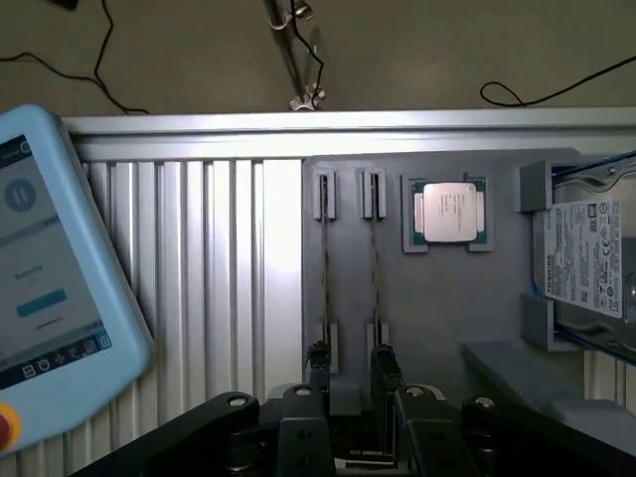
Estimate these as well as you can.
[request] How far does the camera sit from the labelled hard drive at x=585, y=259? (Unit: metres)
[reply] Approx. 0.219 m.
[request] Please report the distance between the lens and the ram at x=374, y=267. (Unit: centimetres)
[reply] Approx. 29.0 cm.
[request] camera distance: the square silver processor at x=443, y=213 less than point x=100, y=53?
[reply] Yes.
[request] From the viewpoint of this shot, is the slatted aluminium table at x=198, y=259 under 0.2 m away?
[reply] No.
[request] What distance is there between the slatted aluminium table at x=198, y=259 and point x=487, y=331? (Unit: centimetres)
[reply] Approx. 22.8 cm.
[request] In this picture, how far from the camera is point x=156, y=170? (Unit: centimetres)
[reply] Approx. 31.2 cm.
